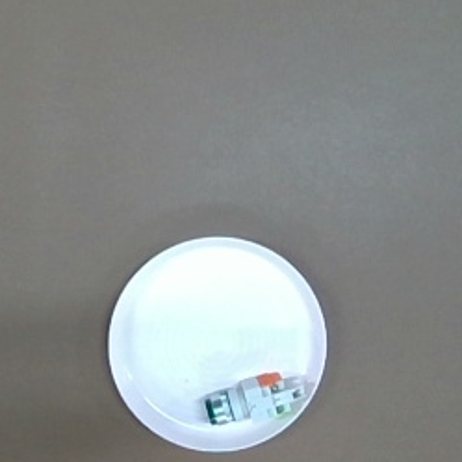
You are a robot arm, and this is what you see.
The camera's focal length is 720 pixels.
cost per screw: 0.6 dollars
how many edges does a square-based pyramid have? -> a square-based pyramid has eight edges.
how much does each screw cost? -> each screw costs 0.6 dollars.
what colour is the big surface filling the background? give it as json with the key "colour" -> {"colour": "greyish brown"}
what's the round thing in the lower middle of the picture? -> a white plate
check: width of the white plate near [182, 342] < 10 inches? -> yes
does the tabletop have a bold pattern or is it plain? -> it's plain, with no bold pattern on it.
